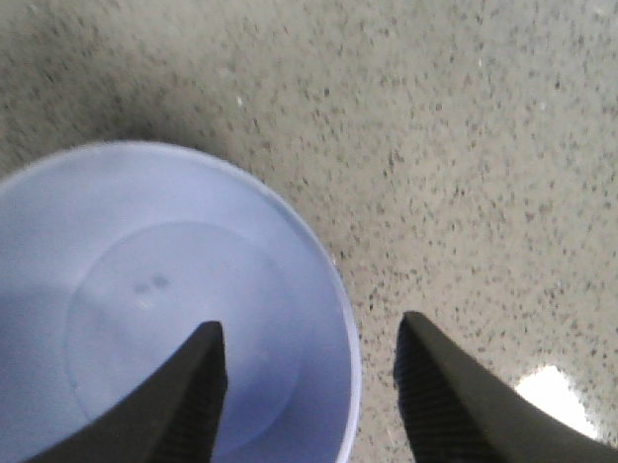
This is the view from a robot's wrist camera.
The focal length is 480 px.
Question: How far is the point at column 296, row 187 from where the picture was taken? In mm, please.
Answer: About 228 millimeters

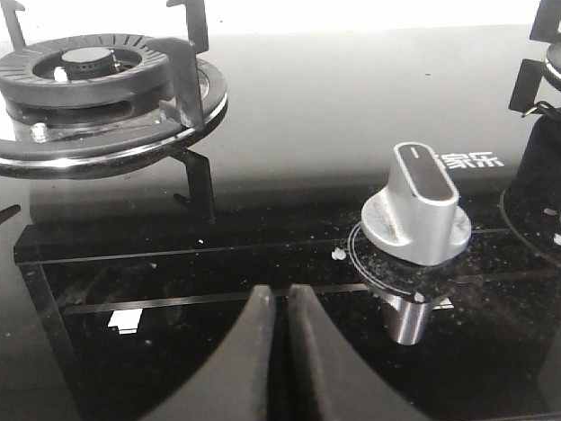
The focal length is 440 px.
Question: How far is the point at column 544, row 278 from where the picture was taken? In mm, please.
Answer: About 190 millimeters

